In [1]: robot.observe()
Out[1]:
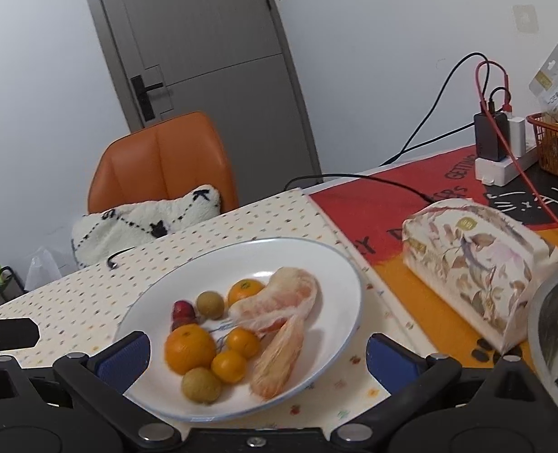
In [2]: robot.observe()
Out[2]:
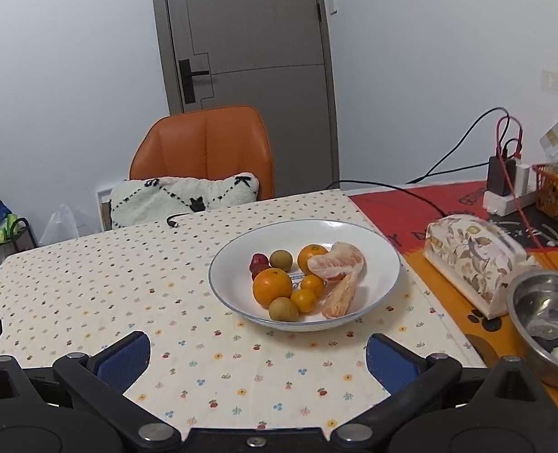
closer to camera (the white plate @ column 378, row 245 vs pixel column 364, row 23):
The white plate @ column 378, row 245.
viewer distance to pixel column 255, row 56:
163.5 cm.
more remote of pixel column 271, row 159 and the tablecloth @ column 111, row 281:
Pixel column 271, row 159.
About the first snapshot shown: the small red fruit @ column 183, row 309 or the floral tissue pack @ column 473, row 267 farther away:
The small red fruit.
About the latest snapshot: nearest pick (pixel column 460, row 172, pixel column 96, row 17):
Pixel column 460, row 172.
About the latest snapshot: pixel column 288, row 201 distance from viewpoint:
63.3 cm.
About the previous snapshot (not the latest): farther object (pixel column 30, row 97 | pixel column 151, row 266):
Pixel column 30, row 97.
